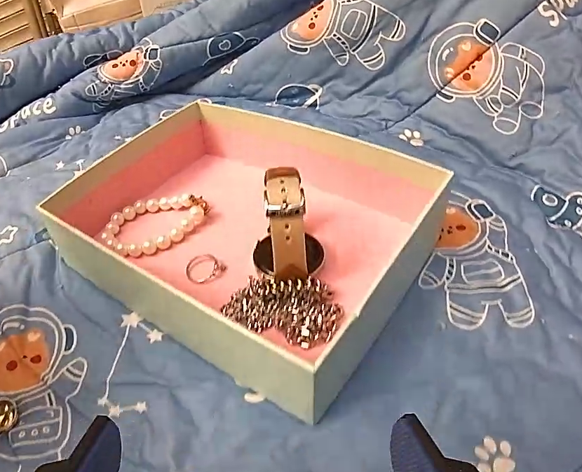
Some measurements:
Give me the direct distance from the surface at <200, 23> to the surface at <194, 155>. Reply in plain English. -> Around 16.3 centimetres, point to point.
What distance is there between the beige strap at pixel <287, 223> and the blue astronaut-print quilt at pixel <569, 244>? Reply in plain English. -> Roughly 19.9 centimetres.
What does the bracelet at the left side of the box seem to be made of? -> It seems to be made of white pearls or pearl-like beads.
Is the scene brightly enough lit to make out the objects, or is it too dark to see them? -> Bright enough to see
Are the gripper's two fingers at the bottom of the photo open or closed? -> Open
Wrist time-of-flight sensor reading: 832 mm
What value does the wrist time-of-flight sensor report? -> 832 mm
